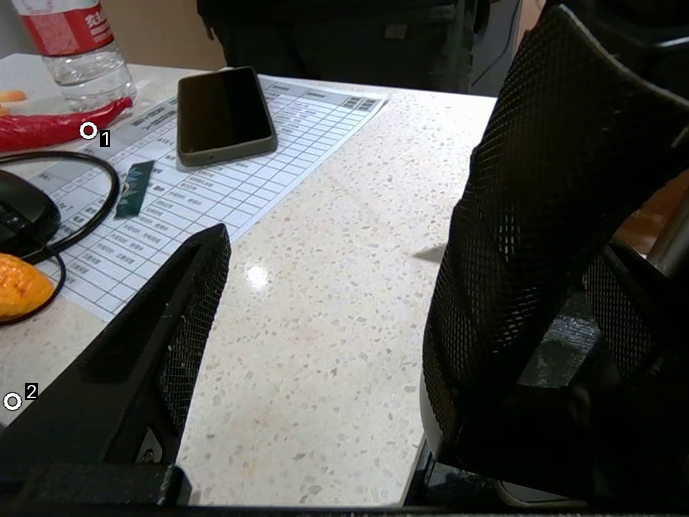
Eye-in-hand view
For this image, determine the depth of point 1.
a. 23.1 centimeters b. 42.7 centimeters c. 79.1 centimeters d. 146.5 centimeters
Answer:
b. 42.7 centimeters
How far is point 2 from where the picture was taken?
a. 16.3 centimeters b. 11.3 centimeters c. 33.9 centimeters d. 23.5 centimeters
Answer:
d. 23.5 centimeters
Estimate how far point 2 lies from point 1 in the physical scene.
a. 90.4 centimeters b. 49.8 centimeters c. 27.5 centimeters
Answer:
c. 27.5 centimeters
